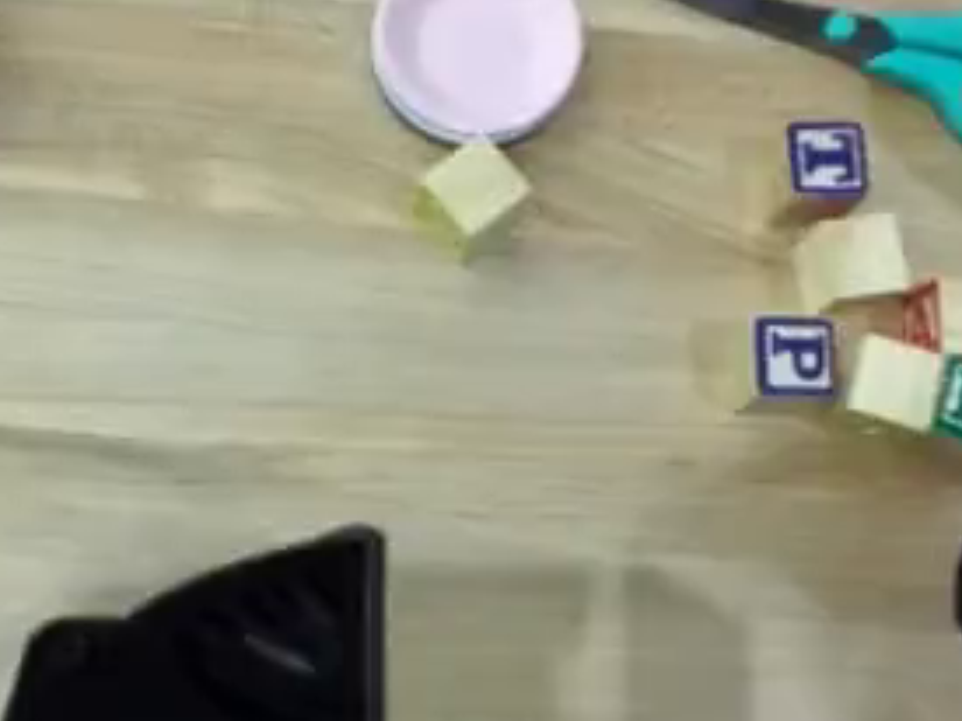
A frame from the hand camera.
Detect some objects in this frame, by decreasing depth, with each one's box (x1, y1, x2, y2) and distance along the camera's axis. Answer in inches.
1. wooden letter block: [787, 122, 871, 200]; 18.8 in
2. wooden letter block: [794, 214, 913, 312]; 18.6 in
3. wooden letter block: [413, 140, 532, 259]; 18.4 in
4. wooden letter block: [843, 336, 945, 434]; 18.2 in
5. wooden letter block: [696, 315, 836, 410]; 18.2 in

